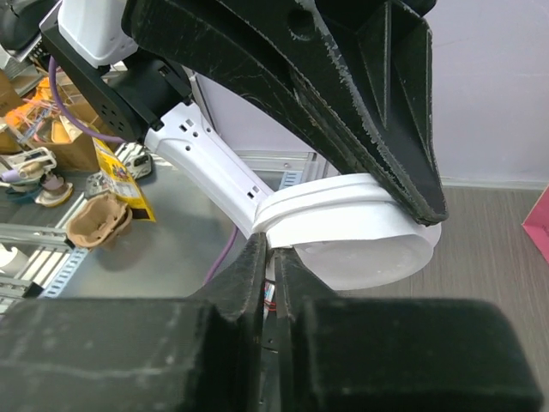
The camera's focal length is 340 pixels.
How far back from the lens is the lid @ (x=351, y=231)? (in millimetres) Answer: In this image, the depth of the lid @ (x=351, y=231) is roughly 118mm.
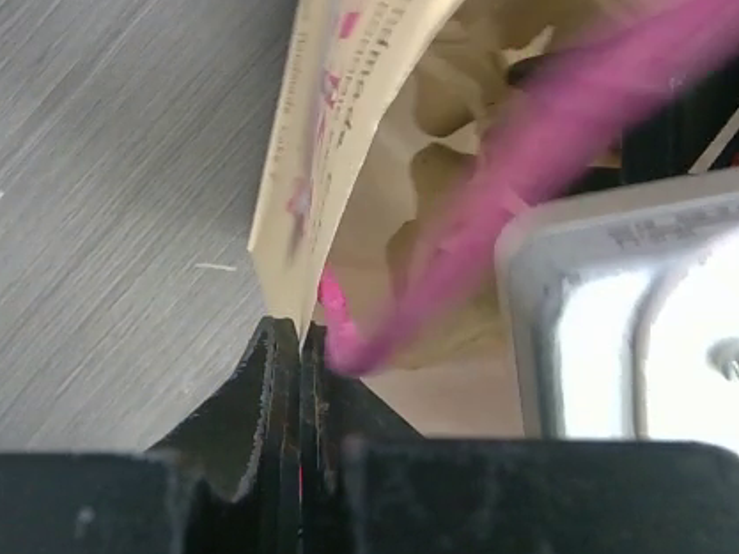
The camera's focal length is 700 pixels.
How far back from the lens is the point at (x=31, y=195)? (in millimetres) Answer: In this image, the depth of the point at (x=31, y=195) is roughly 368mm.
